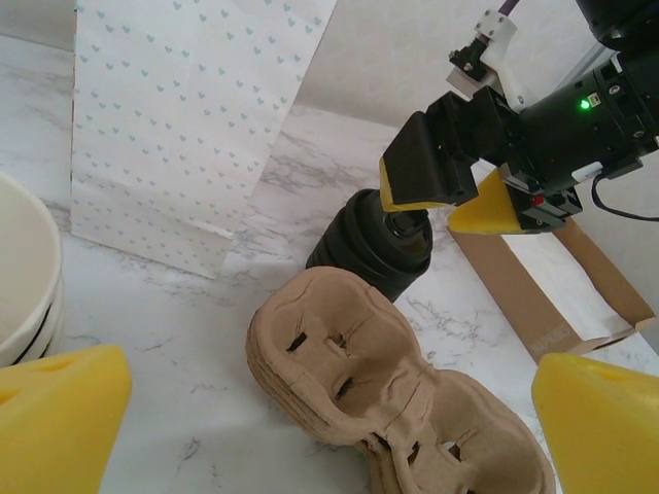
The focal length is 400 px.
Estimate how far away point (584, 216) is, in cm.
72.0
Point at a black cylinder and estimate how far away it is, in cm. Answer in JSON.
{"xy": [385, 247], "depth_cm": 31.3}
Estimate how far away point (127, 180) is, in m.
0.259
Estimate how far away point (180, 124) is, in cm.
23.1
